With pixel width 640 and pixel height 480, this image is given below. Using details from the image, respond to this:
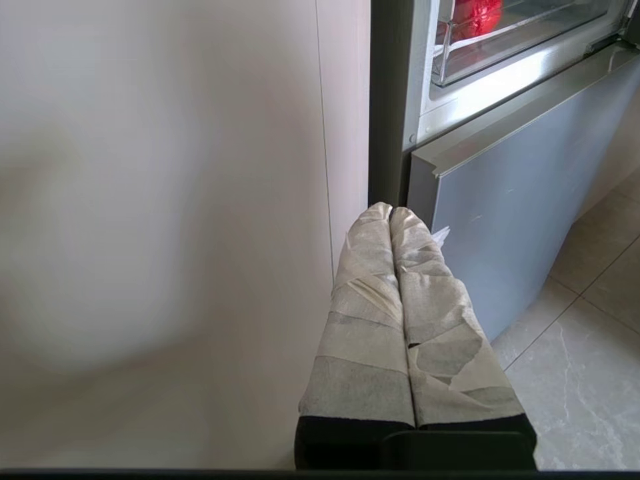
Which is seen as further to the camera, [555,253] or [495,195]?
[555,253]

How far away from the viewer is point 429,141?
22.43 inches

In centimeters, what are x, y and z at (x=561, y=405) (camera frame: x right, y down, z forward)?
(64.3, 43.9, 110.0)

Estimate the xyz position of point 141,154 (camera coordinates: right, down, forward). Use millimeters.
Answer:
(-142, -69, 358)

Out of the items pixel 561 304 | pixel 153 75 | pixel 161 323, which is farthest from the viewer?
pixel 561 304

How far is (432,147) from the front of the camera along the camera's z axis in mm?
549

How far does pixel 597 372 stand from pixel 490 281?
0.600m

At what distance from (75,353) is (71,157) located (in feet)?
0.667

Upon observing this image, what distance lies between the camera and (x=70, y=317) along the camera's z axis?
403 millimetres

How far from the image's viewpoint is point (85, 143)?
0.328m

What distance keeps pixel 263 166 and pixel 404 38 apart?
0.202 m

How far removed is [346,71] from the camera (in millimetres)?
444

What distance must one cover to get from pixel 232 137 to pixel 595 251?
1.505m

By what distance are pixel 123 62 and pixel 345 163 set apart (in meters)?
0.271

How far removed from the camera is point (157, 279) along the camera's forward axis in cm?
44.0

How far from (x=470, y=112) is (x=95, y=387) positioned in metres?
0.572

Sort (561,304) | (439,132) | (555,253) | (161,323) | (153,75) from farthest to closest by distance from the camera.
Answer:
(561,304) > (555,253) > (439,132) > (161,323) > (153,75)

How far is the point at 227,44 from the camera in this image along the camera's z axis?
0.351 meters

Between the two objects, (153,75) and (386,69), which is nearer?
(153,75)

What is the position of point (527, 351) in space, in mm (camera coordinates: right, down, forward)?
(603, 325, 1216)

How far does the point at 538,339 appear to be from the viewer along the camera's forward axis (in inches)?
48.84

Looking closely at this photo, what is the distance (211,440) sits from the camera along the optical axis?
2.245ft
